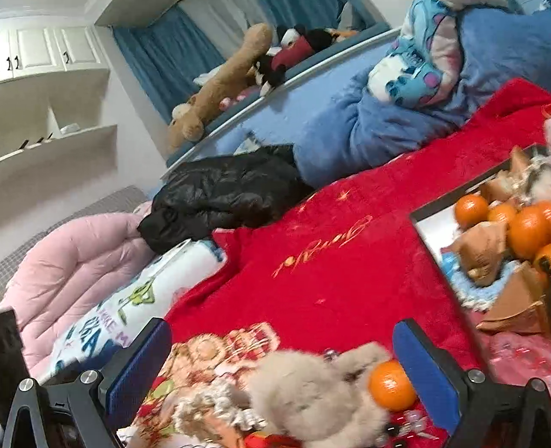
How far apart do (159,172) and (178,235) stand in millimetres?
752

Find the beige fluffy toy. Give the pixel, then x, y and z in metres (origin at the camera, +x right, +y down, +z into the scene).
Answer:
(320,398), at (0.025, 0.097, 0.122)

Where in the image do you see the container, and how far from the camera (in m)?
[431,216], 0.262 m

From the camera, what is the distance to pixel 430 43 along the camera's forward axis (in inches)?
17.20

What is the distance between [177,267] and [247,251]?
0.612 ft

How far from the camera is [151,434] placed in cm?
20.1

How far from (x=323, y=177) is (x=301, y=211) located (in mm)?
163

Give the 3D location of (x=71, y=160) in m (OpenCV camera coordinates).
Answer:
(-1.348, -0.449, 1.323)

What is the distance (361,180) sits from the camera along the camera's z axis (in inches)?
21.70

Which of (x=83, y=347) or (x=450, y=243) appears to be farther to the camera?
(x=83, y=347)

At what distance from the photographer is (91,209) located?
4.272 feet

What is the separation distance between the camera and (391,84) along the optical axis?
0.55 m

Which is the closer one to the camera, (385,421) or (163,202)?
(385,421)

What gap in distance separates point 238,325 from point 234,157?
694mm

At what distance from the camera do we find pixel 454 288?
0.14 metres

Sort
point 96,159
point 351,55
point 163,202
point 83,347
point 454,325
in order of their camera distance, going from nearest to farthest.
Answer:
1. point 454,325
2. point 83,347
3. point 163,202
4. point 351,55
5. point 96,159

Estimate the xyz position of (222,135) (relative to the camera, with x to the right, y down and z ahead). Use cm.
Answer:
(-28.5, -47.5, 133.6)

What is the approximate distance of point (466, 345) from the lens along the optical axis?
0.14 metres

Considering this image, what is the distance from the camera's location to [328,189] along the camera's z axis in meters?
0.62
